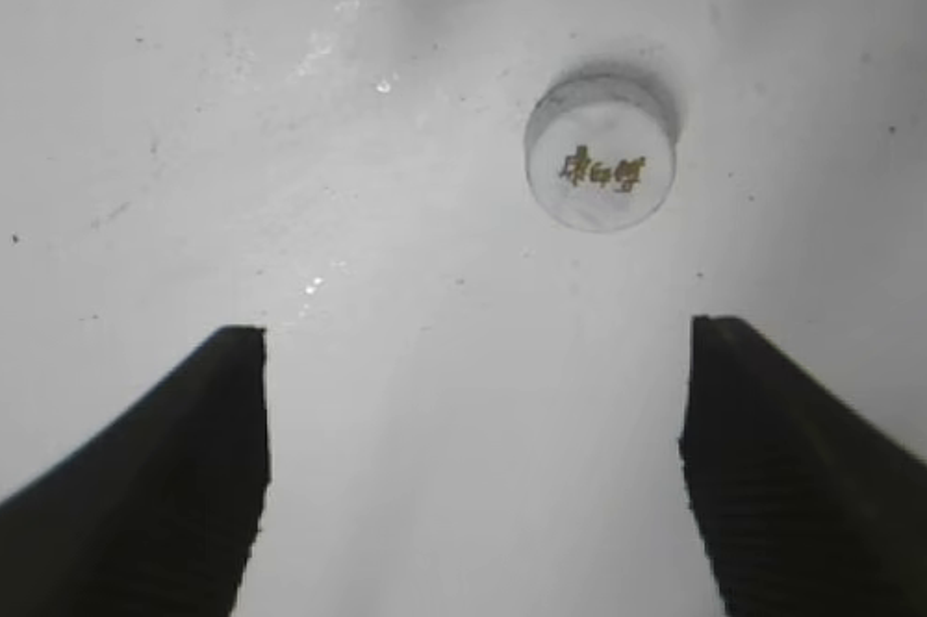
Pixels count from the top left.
**Would the gripper still be short of the cap @ <601, 151> after advancing 1 inch in the direction it points?**
yes

**the move, not forward, that aims the claw at the cap @ <601, 151>?**
Jog 0.9 inches to the right and 0.4 inches up.

